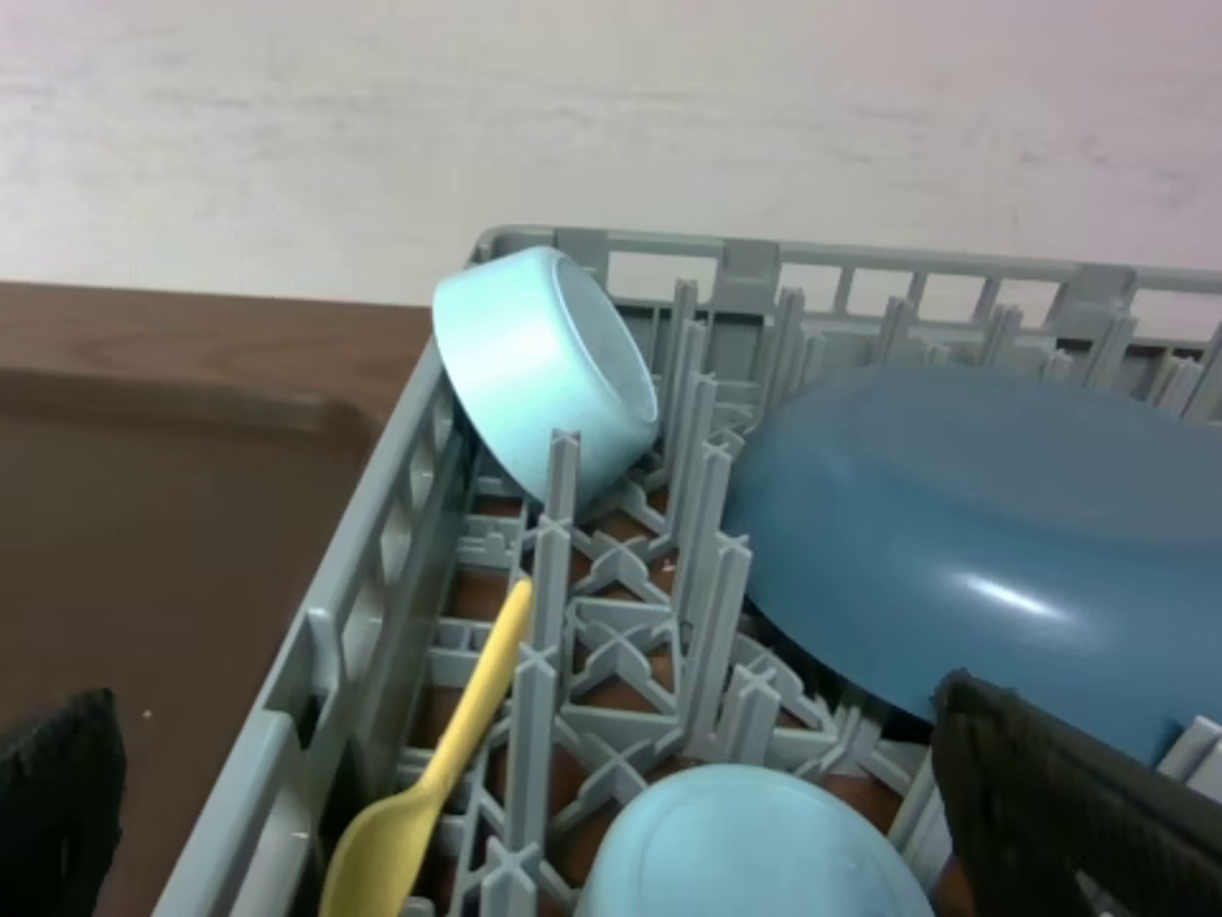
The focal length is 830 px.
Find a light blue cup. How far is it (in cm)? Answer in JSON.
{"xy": [737, 844], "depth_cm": 14.2}
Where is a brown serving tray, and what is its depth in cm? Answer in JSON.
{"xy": [6, 538], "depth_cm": 37.2}
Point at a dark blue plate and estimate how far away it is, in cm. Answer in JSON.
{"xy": [1019, 533], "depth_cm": 23.2}
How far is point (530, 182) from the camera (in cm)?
56.9
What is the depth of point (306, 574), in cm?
35.7
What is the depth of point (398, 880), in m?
0.22
